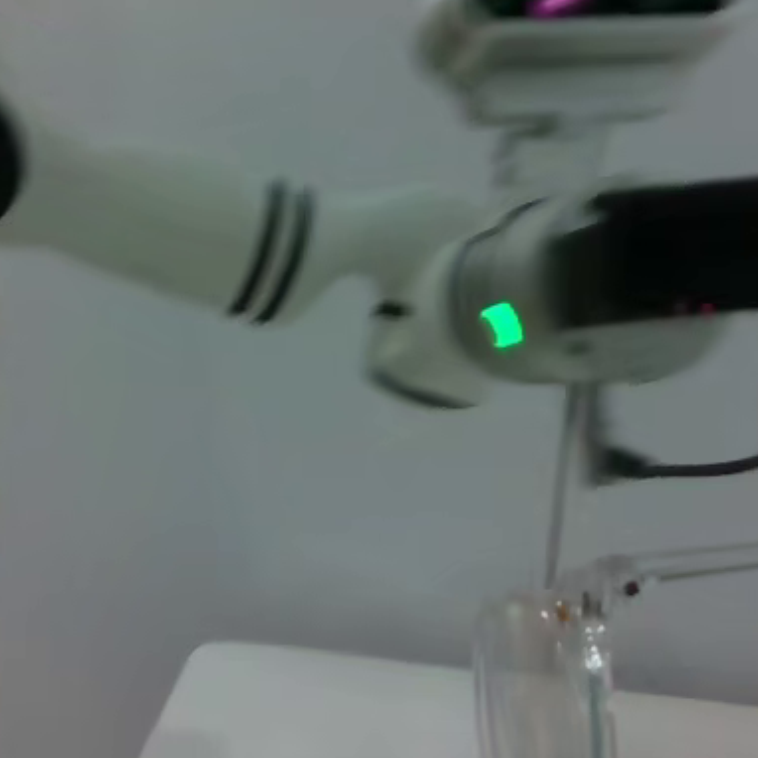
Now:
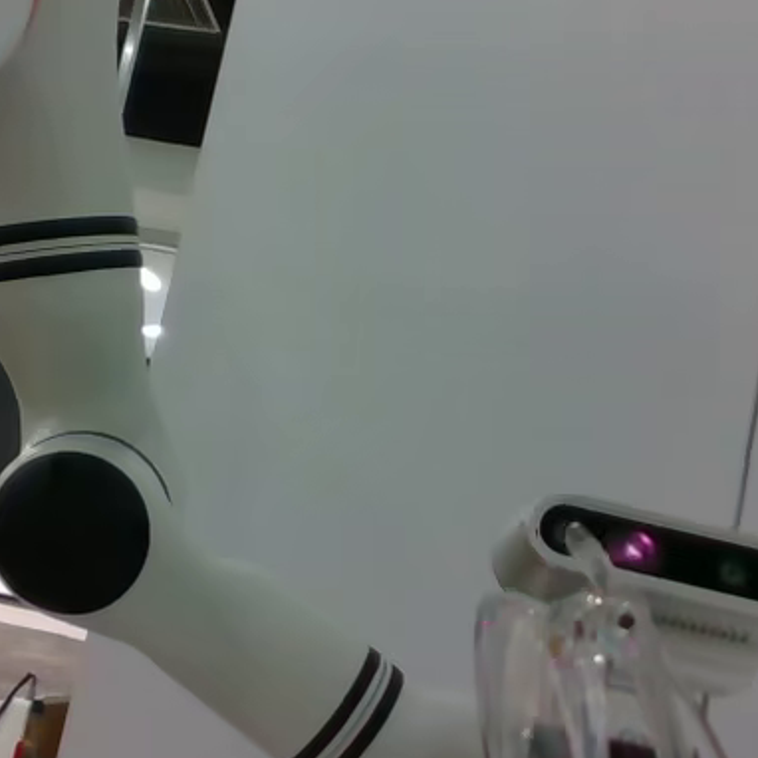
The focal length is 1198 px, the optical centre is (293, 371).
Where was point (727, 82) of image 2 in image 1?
out of view
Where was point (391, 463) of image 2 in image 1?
[259, 57]
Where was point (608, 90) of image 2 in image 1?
out of view
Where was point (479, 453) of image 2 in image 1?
[346, 33]
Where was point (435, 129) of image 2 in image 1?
out of view
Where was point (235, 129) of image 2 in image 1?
out of view
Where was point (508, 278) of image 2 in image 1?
out of view
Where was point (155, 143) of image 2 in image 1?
out of view
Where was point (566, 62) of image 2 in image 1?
out of view
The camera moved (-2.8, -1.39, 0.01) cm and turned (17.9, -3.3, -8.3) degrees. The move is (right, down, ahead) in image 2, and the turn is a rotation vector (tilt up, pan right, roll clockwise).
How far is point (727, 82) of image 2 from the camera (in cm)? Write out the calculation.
Match in image 1: out of view, so can't triangulate
Depth ≈ 75.9 cm
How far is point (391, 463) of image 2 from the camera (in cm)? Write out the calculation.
Match in image 1: (259, 57)
Lens distortion: small
With the camera's turn undone = (259, 57) rotated by (-17.9, 3.3, 8.3) degrees = (346, 440)
Parallax in x = 346 − 391 = -45 px
Pixels from centre = 346 − 293 = 53 px
Depth = (focal length × move right − pixels from centre × move ahead) / parallax = (1198 × (-2.8) − 53 × 0.01) / (-45) = (-3354.4 − 0.53) / (-45) = -3354.93 / (-45) = 74.6 cm
